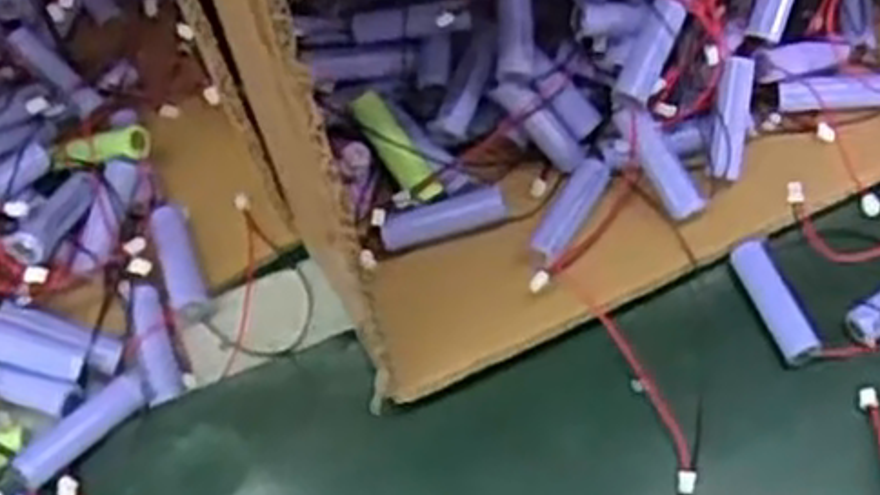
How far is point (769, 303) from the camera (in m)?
0.520
